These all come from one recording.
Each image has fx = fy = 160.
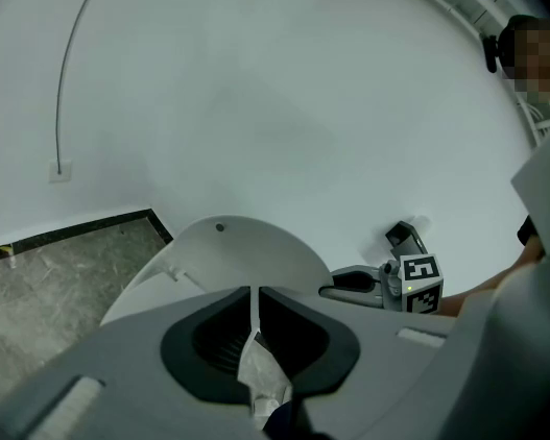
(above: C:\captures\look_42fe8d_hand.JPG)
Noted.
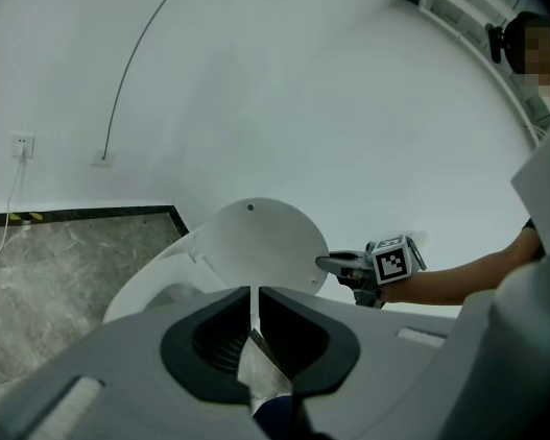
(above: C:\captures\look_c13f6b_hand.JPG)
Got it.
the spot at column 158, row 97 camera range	41.5 cm.
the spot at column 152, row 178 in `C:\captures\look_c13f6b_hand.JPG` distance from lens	74.1 cm.
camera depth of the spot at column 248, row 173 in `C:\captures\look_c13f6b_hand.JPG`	89.1 cm.
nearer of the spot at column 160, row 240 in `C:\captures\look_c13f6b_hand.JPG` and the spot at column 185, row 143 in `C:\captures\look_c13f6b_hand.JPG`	The spot at column 185, row 143 in `C:\captures\look_c13f6b_hand.JPG`.
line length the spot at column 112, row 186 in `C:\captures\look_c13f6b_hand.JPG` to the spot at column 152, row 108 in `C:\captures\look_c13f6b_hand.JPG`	47.1 cm.
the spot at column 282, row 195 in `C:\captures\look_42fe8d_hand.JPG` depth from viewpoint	74.1 cm.
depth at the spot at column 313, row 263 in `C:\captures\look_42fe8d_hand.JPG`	24.1 cm.
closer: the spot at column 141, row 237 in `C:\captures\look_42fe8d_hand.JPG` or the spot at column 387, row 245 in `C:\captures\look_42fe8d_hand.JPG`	The spot at column 387, row 245 in `C:\captures\look_42fe8d_hand.JPG`.
